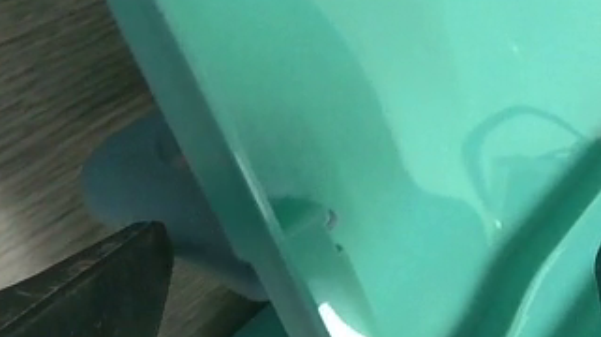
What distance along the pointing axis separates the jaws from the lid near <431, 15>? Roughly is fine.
About 6cm, forward only.

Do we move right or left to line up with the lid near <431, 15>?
Hmm, right.

